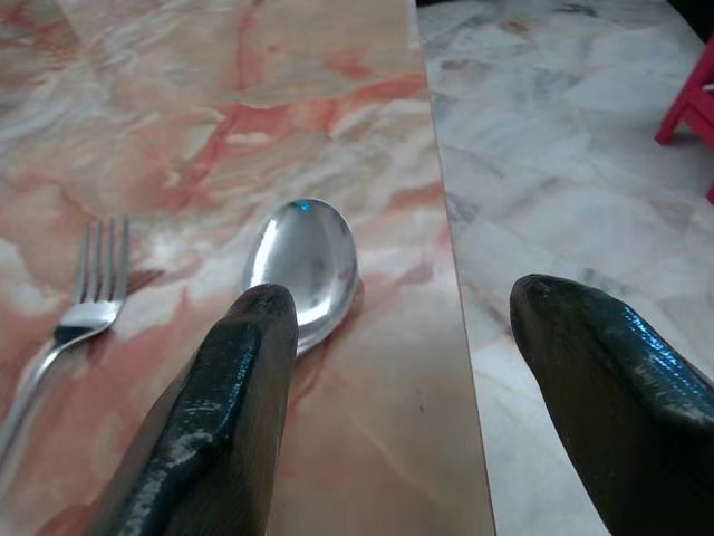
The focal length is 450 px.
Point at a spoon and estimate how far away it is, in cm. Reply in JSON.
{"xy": [304, 251], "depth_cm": 14.8}
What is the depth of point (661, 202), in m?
1.10
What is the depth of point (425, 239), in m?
0.17
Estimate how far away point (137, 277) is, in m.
0.18
